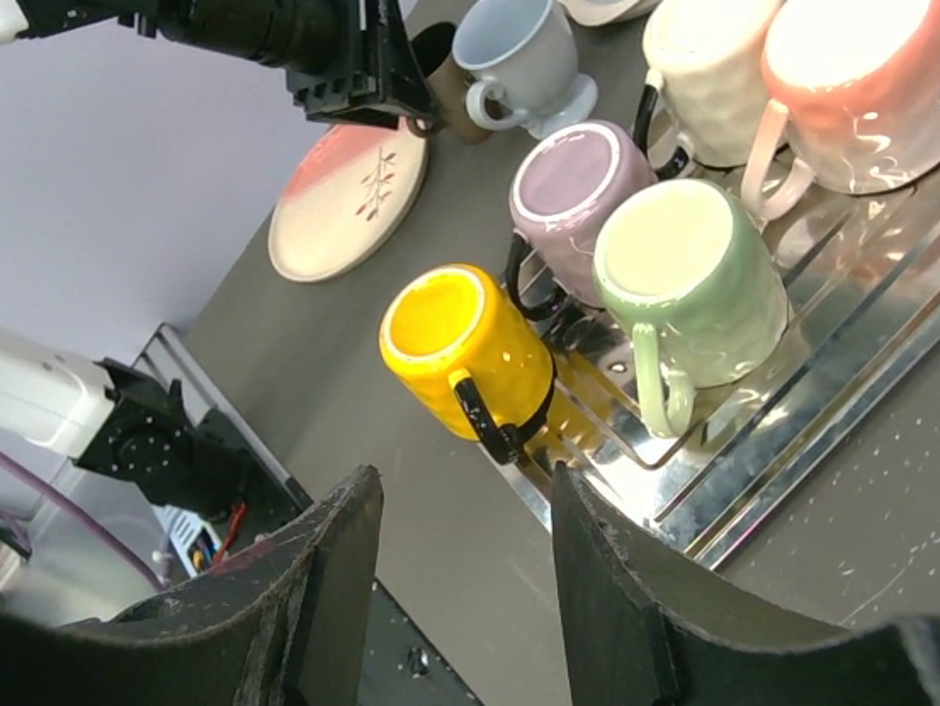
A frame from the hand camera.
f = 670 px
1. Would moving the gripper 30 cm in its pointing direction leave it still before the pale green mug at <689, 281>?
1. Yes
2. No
2
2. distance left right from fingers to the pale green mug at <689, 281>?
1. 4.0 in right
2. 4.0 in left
1
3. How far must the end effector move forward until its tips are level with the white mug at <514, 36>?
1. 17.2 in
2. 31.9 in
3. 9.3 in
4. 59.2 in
1
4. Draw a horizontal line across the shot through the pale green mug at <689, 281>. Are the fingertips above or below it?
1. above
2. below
2
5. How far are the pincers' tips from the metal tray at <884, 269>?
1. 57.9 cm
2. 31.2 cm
2
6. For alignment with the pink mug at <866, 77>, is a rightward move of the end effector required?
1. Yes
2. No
1
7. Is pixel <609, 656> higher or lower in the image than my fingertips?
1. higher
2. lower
2
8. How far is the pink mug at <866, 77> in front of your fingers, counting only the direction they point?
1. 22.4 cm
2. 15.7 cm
1
